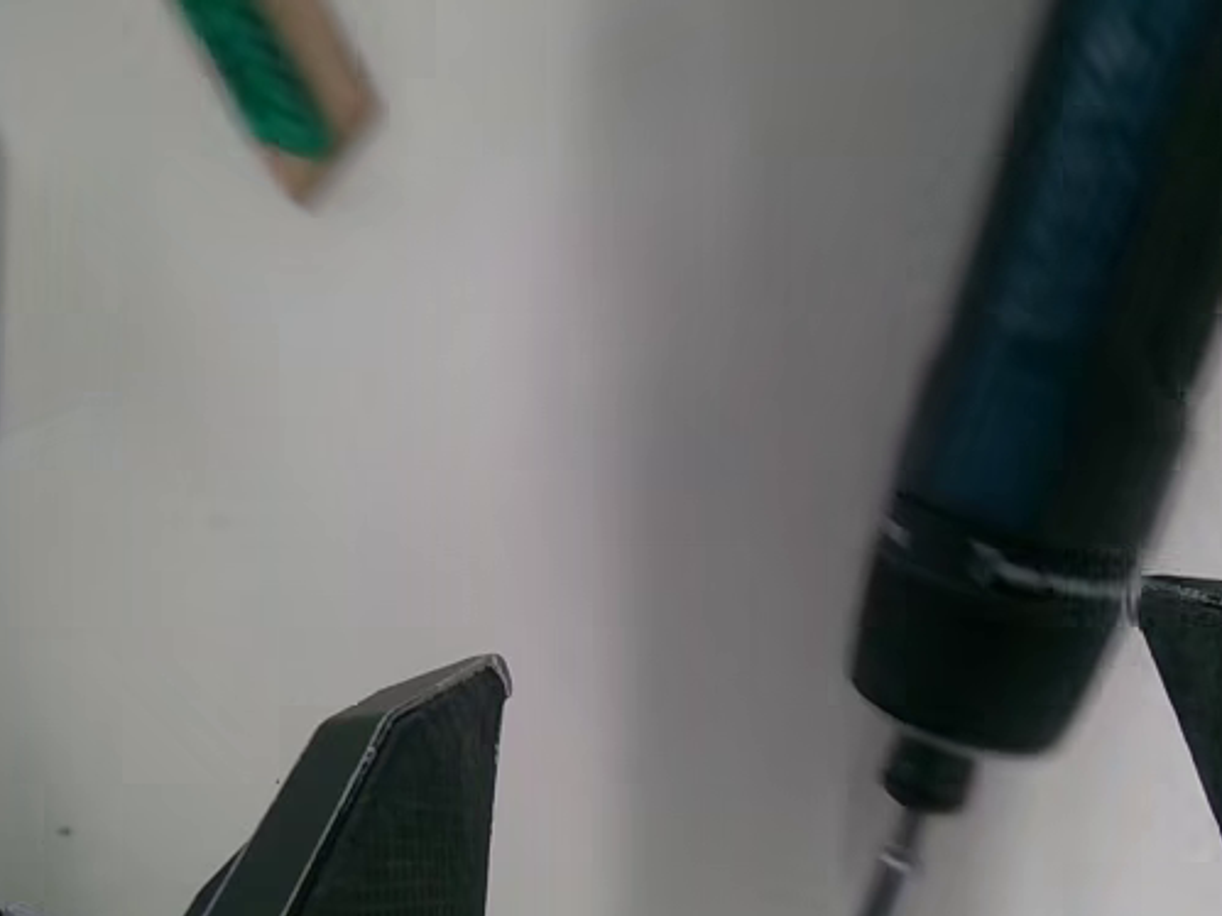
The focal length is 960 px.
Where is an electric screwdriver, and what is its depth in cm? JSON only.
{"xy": [1046, 439], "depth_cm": 12.8}
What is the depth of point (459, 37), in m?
0.17
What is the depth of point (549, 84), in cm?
17.2
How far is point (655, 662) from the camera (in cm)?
19.3
